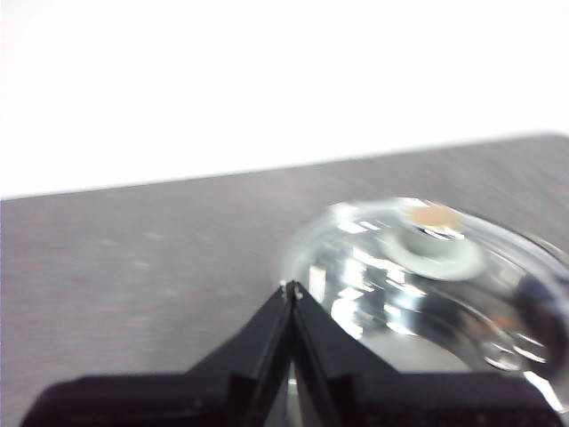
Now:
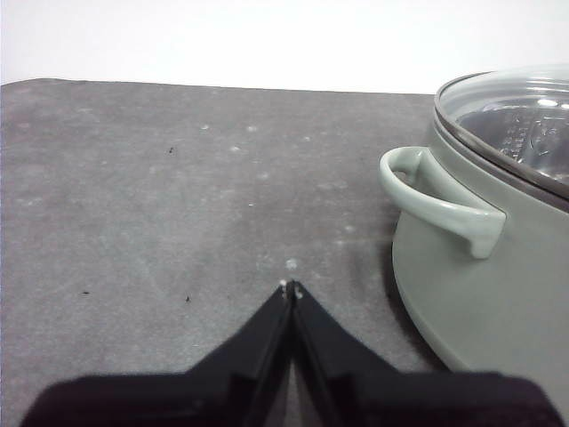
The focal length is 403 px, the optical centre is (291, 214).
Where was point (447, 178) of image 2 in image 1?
hidden
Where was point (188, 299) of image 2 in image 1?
out of view
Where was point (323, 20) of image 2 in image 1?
[204, 116]
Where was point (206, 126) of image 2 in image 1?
[110, 240]
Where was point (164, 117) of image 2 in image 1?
[67, 237]
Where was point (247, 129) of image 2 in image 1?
[149, 236]
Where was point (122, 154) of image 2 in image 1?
[31, 293]
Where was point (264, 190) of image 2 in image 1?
[171, 308]
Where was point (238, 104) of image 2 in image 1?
[138, 205]
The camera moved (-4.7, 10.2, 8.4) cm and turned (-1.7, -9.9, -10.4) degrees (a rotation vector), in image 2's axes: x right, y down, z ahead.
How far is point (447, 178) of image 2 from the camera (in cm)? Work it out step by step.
Match in image 1: hidden, so can't triangulate
Depth by eye ≈ 20.0 cm
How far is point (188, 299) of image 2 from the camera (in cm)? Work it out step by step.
Match in image 1: out of view, so can't triangulate
Depth by eye ≈ 28.6 cm
